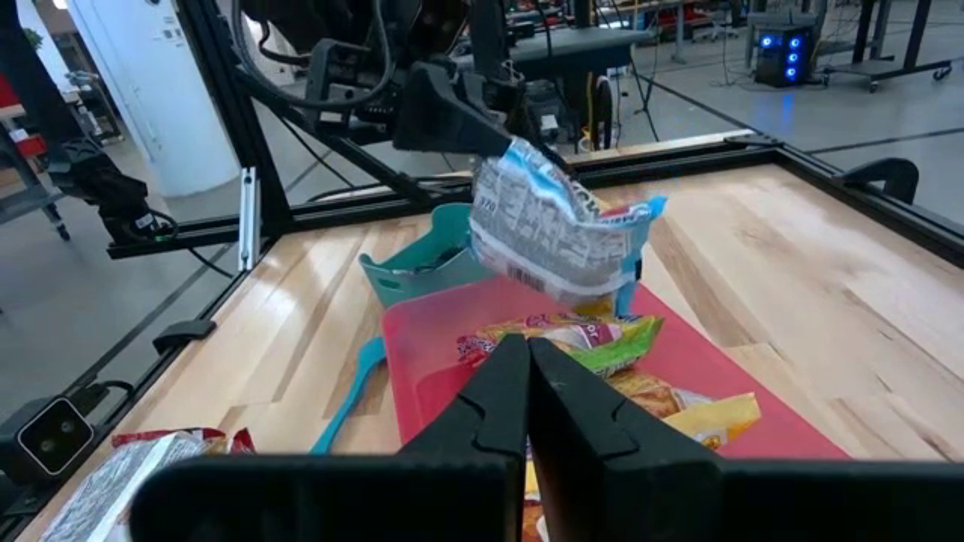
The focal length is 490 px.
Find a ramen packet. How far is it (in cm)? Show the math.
Location: (558, 240)
Endpoints: (475, 195), (641, 263)
Span in the image = √((641 − 475)² + (263 − 195)²) = 179 px
True span ≈ 11.4 cm
Distance from the camera = focal length × true span ÷ span in the image = 490 × 11.4 ÷ 179 = 31.2 cm
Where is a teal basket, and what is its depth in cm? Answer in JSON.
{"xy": [402, 283], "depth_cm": 44.8}
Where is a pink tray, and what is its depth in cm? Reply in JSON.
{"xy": [424, 324], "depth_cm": 38.4}
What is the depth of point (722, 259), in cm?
48.8
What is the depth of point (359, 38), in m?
0.37
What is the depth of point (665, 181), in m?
0.69
